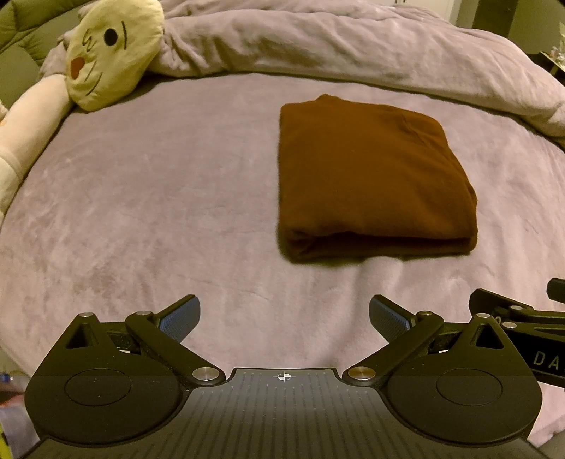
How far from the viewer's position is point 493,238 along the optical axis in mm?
258

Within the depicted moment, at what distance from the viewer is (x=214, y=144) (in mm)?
351

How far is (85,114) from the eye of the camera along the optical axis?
0.44 m

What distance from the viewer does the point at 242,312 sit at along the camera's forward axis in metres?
0.23

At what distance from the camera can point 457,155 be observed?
0.34 metres

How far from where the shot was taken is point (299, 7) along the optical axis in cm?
48.2

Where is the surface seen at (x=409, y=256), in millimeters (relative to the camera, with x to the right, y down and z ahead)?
(132, 23, 253)

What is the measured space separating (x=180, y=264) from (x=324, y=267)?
0.14m

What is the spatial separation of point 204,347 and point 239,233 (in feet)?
0.40

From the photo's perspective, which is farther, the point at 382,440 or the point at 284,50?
the point at 284,50

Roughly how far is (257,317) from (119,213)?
218 millimetres

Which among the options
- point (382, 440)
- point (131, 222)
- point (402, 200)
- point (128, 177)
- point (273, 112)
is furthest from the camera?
point (273, 112)

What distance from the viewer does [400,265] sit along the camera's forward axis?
0.25m

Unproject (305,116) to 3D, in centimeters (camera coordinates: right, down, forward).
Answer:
(3.2, -16.6, 34.7)

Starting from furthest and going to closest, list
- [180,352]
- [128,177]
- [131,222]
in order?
[128,177] → [131,222] → [180,352]

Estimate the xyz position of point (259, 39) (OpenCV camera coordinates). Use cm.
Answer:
(-4.8, -38.7, 41.9)

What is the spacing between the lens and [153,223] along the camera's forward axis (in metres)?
0.28

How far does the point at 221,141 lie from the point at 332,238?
223 mm

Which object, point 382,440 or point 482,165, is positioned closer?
point 382,440

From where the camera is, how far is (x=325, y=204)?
22.7cm

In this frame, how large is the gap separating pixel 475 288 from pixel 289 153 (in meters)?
0.27

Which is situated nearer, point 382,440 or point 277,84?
point 382,440

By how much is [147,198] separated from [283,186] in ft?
0.56
